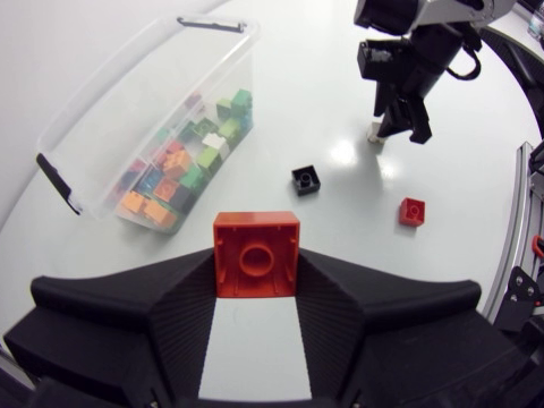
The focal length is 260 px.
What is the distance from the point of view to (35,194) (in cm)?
40.2

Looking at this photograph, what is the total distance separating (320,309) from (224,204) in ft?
0.98

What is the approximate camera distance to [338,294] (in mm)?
59

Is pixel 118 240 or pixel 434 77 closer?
pixel 434 77

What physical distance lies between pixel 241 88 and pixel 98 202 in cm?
22.2

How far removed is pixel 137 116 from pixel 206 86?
194 millimetres

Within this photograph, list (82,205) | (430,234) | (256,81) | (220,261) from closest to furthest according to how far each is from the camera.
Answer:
(220,261) → (82,205) → (430,234) → (256,81)

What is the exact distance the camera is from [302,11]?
54.3 centimetres

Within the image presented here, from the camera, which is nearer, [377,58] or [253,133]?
[377,58]

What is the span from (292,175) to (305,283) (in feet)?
0.85

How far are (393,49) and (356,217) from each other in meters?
0.22

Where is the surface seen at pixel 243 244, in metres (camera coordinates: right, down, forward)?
(-0.011, 0.016, 0.098)

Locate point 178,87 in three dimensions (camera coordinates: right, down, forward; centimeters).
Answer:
(-16.0, -19.9, 38.9)

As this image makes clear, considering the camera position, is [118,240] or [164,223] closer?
[164,223]

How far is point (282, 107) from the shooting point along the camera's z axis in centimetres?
41.5

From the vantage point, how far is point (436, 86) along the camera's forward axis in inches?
16.32

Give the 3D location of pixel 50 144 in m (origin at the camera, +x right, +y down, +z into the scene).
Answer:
(-0.283, -0.071, 0.231)

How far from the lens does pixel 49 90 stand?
1.193 feet

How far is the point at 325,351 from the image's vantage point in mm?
65

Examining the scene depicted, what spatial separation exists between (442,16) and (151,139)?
0.29m

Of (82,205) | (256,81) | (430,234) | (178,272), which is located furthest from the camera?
(256,81)

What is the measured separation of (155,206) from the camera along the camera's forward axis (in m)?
0.27

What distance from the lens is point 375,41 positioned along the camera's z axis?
22.9 cm
